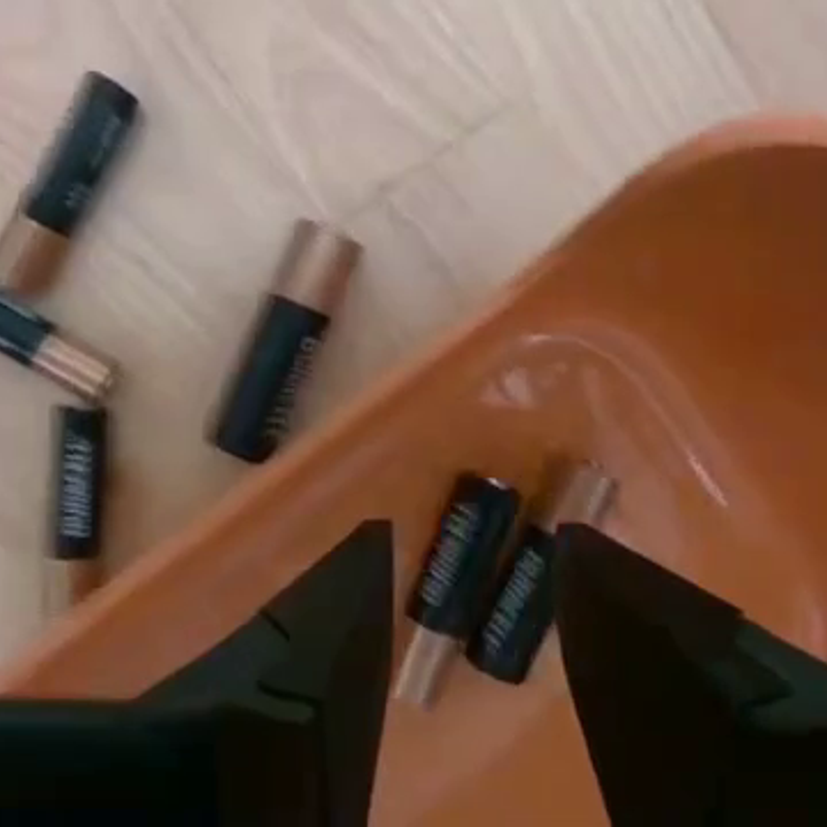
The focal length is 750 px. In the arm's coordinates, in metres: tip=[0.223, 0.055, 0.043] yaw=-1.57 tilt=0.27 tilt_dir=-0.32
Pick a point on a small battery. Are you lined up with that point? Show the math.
Small battery: pixel (474, 529)
Where the gripper would land: (438, 480)
Gap right in the picture: about 0.006 m
Gap up in the picture: about -0.009 m
Picture right, in the arm's axes = (cos(yaw), sin(yaw)) = (cos(-1.57), sin(-1.57)) = (0.001, -1.000)
Picture up, in the arm's axes = (-sin(yaw), cos(yaw)) = (1.000, 0.001)
Move = gap right * picture right + gap up * picture up = 0.006 * (0.001, -1.000) + (-0.009) * (1.000, 0.001) = (-0.009, -0.006) m
Target = tip + move = (0.223, 0.055) + (-0.009, -0.006) = (0.214, 0.049) m
Distance to move = sqrt((-0.009)^2 + (-0.006)^2) = 0.011 m
Lined up (within 0.02 m)? 0.011 < 0.02, so yes
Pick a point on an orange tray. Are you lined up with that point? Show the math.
Orange tray: pixel (688, 352)
Where the gripper would land: (438, 480)
Gap right in the picture: about 0.052 m
Gap up in the picture: about 0.028 m
Picture right, in the arm's axes = (cos(yaw), sin(yaw)) = (cos(-1.57), sin(-1.57)) = (0.001, -1.000)
Picture up, in the arm's axes = (-sin(yaw), cos(yaw)) = (1.000, 0.001)
Move = gap right * picture right + gap up * picture up = 0.052 * (0.001, -1.000) + 0.028 * (1.000, 0.001) = (0.028, -0.052) m
Target = tip + move = (0.223, 0.055) + (0.028, -0.052) = (0.251, 0.003) m
Distance to move = sqrt(0.028^2 + (-0.052)^2) = 0.059 m
Lined up (within 0.02 m)? 0.059 >= 0.02, so no
